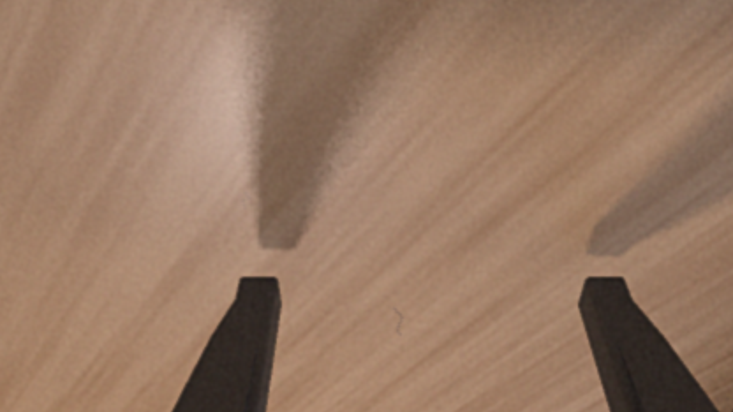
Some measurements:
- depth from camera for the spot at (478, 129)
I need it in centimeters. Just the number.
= 12.0
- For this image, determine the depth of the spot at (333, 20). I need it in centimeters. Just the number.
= 10.8
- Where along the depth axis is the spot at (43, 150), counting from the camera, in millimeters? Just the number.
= 126
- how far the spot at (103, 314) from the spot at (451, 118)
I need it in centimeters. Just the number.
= 9.4
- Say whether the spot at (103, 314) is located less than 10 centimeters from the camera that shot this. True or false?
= False.
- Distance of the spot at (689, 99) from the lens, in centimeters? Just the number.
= 11.5
